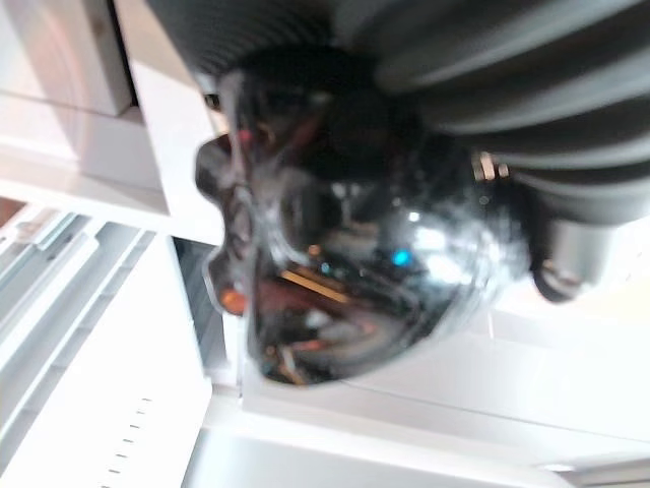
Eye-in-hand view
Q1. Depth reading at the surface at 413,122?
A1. 63 mm

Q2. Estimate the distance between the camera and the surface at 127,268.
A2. 294 mm

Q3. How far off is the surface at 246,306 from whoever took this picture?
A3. 78 mm

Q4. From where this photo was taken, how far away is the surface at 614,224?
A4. 65 mm

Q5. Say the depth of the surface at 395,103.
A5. 62 mm

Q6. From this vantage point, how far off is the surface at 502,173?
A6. 69 mm

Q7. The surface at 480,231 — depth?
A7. 70 mm

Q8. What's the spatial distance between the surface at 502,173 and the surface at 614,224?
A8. 24 mm

